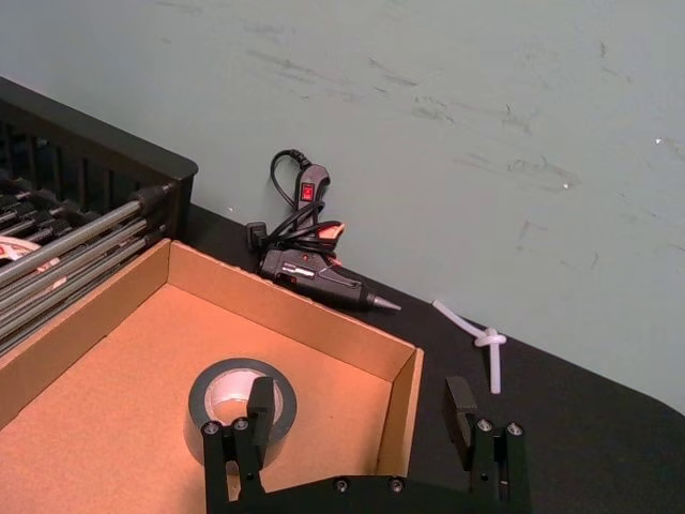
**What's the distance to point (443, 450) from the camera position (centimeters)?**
27.9 cm

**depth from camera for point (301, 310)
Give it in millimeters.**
303 mm

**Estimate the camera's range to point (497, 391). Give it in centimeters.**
33.6 cm

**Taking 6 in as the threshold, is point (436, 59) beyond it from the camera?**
Yep

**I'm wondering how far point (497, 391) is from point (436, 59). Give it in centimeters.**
25.8 cm

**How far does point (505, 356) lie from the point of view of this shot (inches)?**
14.9 in

